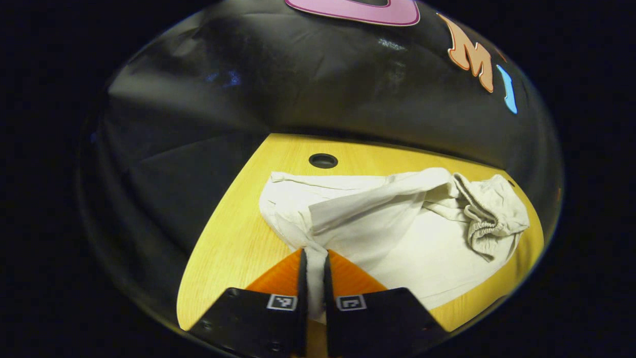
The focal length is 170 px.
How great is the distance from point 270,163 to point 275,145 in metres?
0.078

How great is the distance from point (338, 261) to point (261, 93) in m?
0.359

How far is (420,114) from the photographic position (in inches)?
12.62

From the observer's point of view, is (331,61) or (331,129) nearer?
(331,61)

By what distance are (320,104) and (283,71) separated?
11.4 cm

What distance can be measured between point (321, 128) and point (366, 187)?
0.224 m

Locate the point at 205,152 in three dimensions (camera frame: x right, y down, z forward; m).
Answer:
(-0.264, -0.071, 0.314)

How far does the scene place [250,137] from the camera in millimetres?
361

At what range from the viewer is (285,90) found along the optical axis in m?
0.293

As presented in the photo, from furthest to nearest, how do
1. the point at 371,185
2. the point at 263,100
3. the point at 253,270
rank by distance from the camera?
the point at 263,100
the point at 371,185
the point at 253,270

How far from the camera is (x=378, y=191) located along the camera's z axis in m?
0.147

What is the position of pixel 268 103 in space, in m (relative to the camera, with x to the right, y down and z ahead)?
(-0.107, -0.187, 0.312)

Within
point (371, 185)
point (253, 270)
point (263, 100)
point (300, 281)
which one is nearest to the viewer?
point (300, 281)

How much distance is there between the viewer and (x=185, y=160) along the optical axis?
29.0cm

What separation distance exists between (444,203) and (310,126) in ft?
1.070

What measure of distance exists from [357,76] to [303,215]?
31.3 centimetres

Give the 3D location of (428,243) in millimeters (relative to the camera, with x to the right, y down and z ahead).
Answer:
(130, 84, 146)

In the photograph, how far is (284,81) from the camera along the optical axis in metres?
0.275

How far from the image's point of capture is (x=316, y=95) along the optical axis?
0.304 m

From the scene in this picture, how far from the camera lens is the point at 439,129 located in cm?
34.1

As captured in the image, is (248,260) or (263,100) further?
(263,100)

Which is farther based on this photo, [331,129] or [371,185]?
[331,129]

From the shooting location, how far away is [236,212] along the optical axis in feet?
0.598
